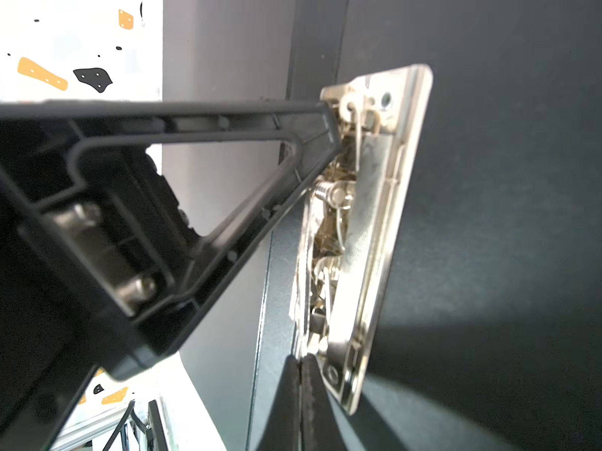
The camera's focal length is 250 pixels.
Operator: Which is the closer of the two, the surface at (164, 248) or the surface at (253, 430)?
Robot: surface at (164, 248)
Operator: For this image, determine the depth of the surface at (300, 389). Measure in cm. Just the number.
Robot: 8
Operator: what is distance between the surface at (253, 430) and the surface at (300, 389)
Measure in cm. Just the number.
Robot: 9
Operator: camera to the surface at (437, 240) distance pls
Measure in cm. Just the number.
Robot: 6
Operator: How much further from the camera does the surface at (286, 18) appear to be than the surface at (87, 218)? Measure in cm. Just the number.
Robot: 4
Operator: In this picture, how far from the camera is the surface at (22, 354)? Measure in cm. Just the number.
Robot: 6
